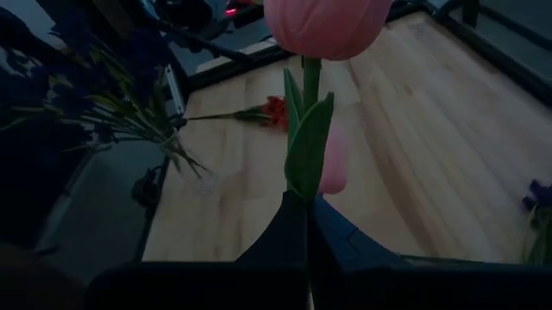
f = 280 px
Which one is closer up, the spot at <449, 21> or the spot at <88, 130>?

the spot at <88, 130>

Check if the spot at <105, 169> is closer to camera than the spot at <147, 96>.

no

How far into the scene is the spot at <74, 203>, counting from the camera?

about 227 cm

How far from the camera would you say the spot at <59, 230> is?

about 210 cm

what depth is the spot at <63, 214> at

about 221 cm

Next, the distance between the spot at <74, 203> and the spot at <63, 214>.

about 11 cm

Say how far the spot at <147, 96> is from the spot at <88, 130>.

about 9 cm

